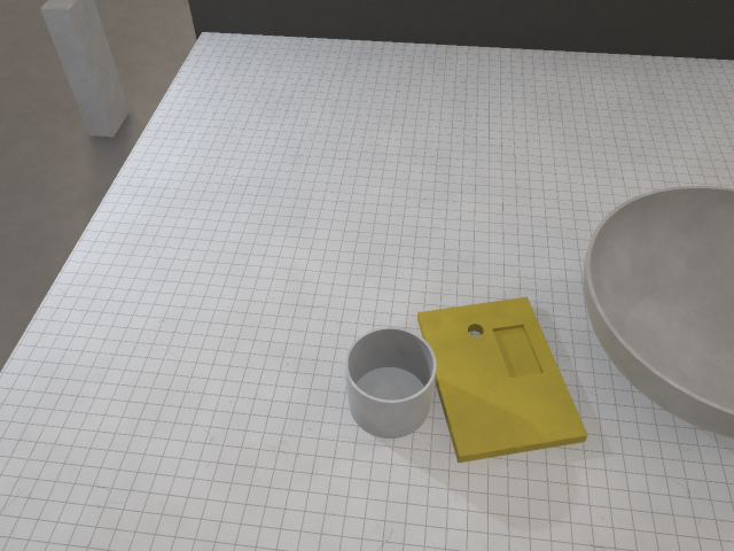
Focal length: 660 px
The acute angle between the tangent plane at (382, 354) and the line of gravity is 2 deg.
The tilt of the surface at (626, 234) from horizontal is 65 deg.
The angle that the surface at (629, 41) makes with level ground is 90 deg.
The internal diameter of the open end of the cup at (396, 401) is 3 inches.
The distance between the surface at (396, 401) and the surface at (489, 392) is 4 inches.
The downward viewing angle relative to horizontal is 48 deg.
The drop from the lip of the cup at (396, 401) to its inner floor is 2 inches.
